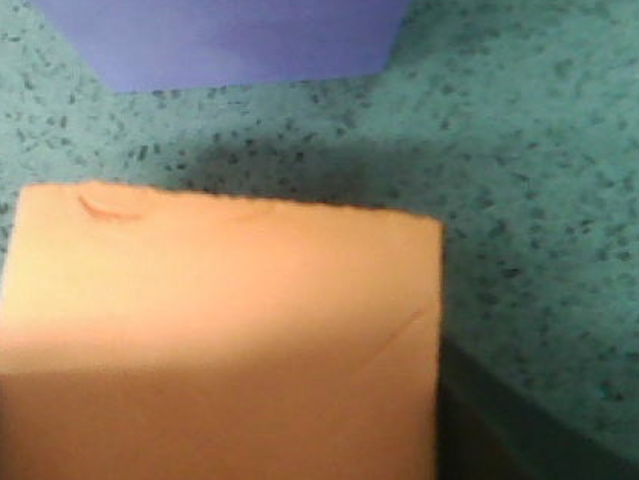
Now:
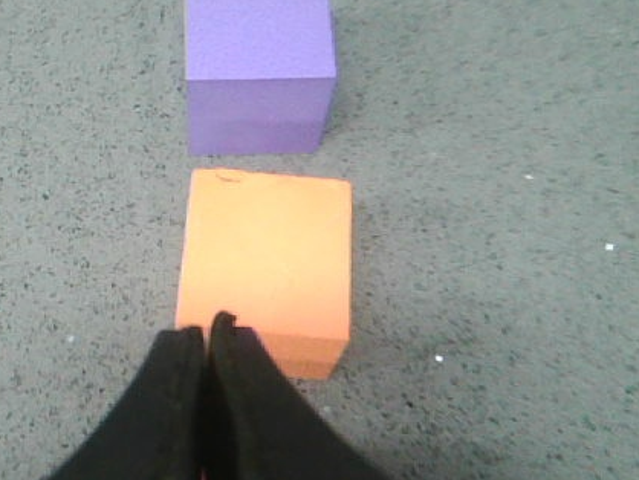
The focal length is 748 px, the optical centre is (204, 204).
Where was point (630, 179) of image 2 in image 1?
out of view
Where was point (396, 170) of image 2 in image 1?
[564, 106]
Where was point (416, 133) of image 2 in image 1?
[615, 11]
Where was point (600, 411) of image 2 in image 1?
out of view
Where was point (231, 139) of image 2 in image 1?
[189, 70]
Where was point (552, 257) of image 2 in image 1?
out of view
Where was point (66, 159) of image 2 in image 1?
out of view
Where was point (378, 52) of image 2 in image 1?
out of view
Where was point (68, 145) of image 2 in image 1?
out of view
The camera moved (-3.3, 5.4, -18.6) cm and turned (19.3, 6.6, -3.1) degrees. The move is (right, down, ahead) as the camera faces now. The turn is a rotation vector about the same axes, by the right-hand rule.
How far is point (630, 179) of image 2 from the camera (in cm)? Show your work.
Same point in image 1: out of view, so can't triangulate
Depth ~ 34.6 cm
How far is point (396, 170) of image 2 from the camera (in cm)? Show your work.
Same point in image 1: (564, 106)
Lens distortion: small
Corrected for the turn = (564, 106) rotated by (-19.3, -6.6, 3.1) degrees = (465, 377)
Parallax in y = 377 - 170 = 207 px
Pixels from centre = 377 - 204 = 173 px
Depth = (focal length * move down - pixels from centre * move ahead) / parallax = (748 * 5.4 - 173 * (-18.6)) / 207 = (4039.2 - (-3217.8)) / 207 = 7257 / 207 = 35.1 cm
